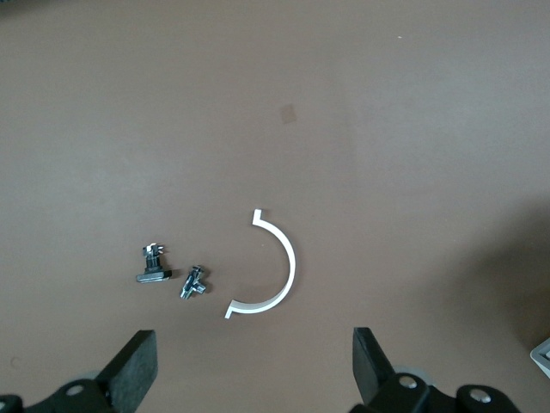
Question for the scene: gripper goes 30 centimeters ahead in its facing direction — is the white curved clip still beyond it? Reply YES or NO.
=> YES
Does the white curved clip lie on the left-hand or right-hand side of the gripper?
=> left
